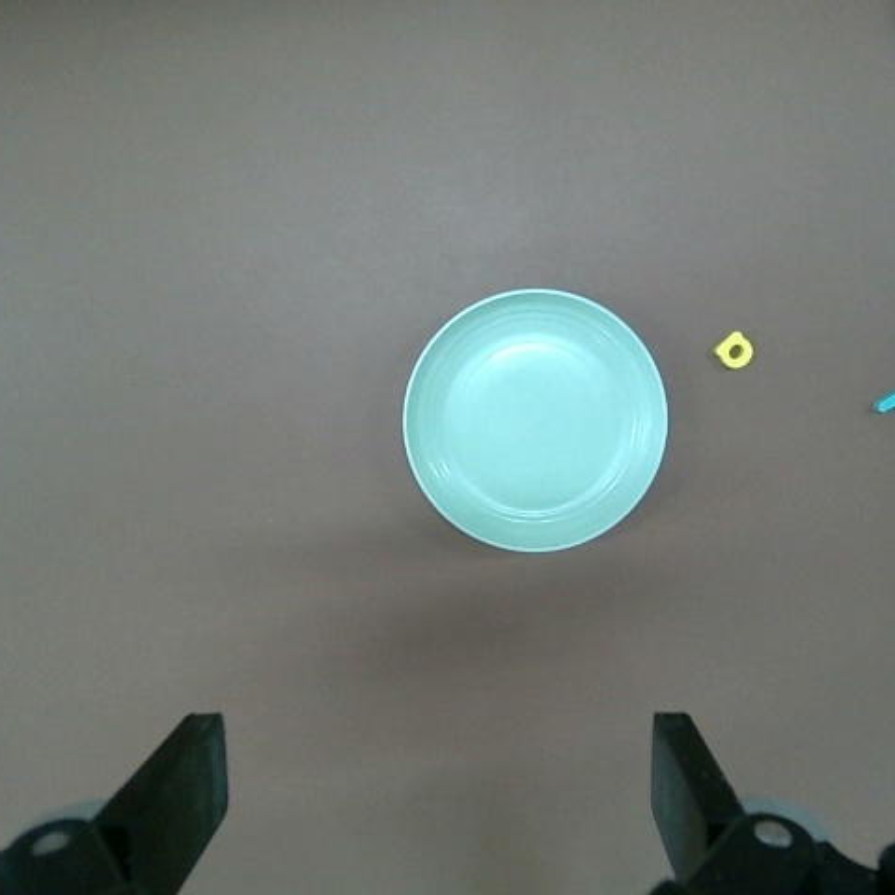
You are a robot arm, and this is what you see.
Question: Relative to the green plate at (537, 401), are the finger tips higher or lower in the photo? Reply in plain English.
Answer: The finger tips are lower in the photo.

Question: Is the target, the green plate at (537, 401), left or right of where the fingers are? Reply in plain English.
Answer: Right.

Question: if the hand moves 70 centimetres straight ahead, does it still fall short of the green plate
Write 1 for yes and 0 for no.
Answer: 0

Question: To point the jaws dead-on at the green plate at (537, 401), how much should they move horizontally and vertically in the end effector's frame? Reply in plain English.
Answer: Go 4.9 centimetres right and 6.9 centimetres up.

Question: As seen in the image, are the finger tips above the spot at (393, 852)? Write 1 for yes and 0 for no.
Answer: 1.

